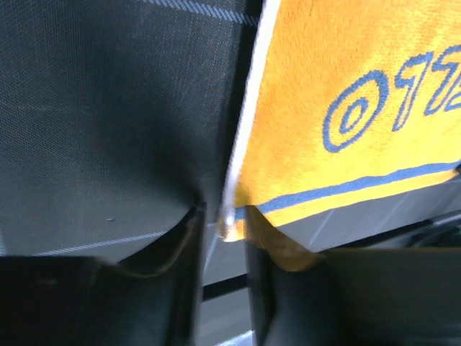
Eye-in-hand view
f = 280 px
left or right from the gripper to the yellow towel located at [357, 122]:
Right.
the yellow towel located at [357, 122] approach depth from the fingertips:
0.041 metres.
